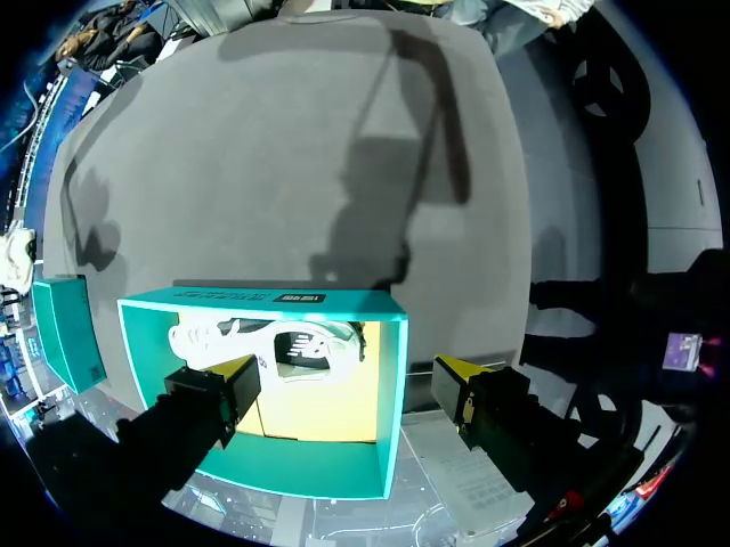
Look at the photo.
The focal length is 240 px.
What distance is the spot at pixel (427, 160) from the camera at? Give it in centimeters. The depth is 33.4 centimeters.
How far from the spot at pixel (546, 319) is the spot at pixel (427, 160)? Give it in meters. Somewhere around 1.450 meters.
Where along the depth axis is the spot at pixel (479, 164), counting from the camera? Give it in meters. Approximately 0.336 meters.
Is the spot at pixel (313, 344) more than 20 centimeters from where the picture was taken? Yes.
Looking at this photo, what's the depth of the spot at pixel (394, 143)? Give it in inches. Somewhere near 13.0 inches.
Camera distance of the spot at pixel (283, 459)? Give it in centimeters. I'd estimate 30.8 centimeters.
